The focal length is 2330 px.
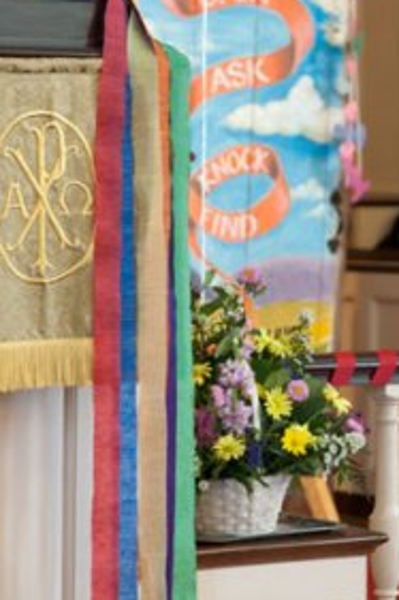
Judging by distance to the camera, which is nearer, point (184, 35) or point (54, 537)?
point (54, 537)

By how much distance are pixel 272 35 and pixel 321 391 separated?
5.48ft

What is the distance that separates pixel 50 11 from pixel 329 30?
243 cm

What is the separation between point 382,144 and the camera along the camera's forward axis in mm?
9736

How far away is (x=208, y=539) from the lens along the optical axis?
417 centimetres

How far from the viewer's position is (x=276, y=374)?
168 inches

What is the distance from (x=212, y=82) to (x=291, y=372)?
1.53 m

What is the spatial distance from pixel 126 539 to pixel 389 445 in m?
1.09

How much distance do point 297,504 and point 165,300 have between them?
3302 millimetres

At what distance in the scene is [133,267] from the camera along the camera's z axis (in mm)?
3535

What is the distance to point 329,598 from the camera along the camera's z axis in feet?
14.0

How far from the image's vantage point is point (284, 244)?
5.81m

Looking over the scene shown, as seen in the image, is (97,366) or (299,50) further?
(299,50)

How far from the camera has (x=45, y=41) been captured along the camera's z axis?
3450 mm

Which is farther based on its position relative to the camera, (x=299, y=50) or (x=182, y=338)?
(x=299, y=50)

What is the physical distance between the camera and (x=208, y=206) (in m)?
5.70

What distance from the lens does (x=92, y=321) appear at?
138 inches

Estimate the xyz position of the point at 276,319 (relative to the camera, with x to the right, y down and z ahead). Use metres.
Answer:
(0.19, 0.05, 5.79)

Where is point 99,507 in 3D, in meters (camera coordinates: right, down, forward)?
(-0.15, 0.32, 3.56)

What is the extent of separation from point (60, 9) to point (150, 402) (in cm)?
62

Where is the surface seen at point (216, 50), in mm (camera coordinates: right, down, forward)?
(42, -613, 5706)
